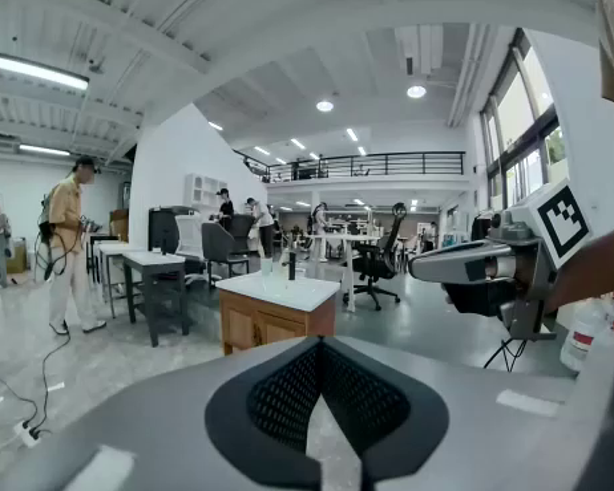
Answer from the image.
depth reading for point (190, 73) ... 1.63 metres
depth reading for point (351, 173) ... 6.33 metres
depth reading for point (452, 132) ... 4.88 metres
